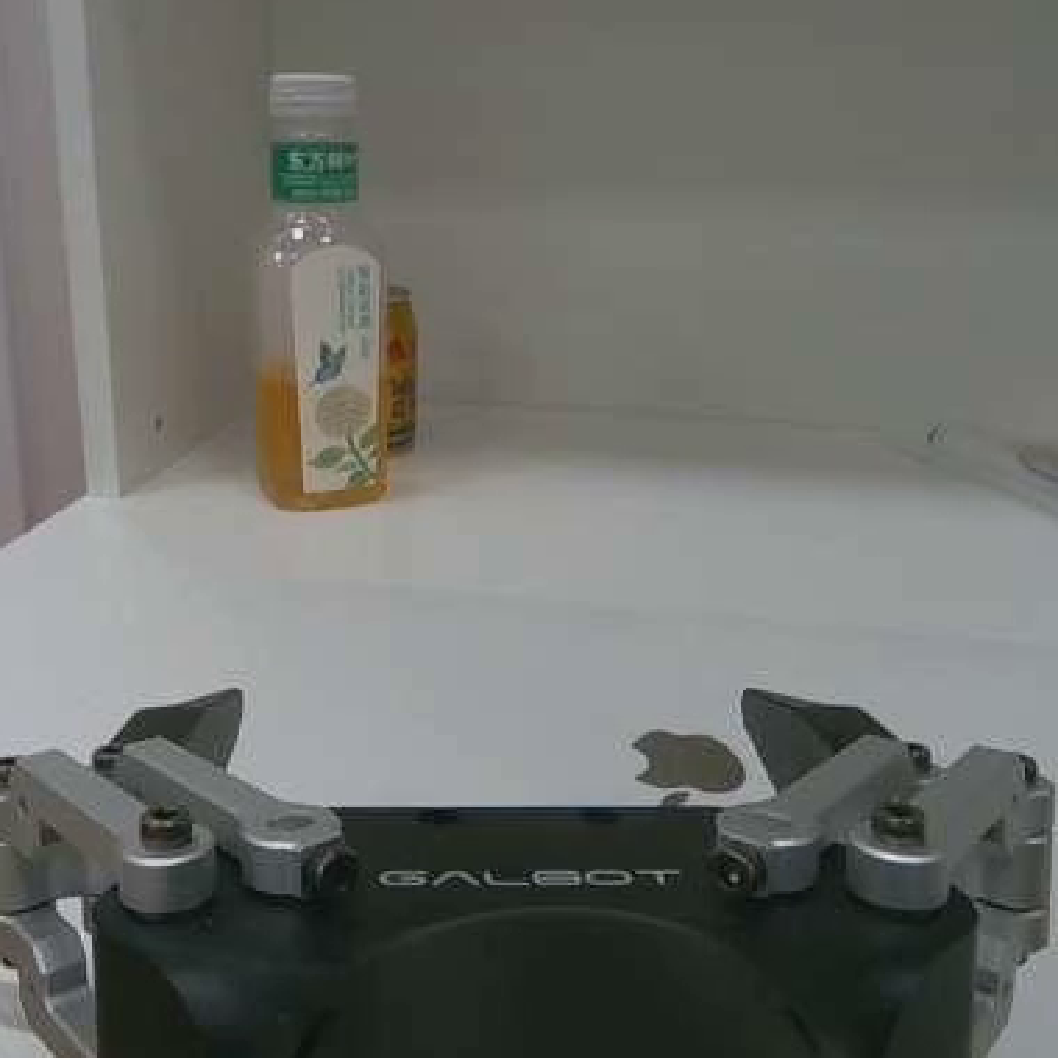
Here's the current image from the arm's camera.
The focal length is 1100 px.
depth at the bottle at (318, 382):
518 mm.
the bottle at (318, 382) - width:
59 mm.
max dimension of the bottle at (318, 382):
201 mm.
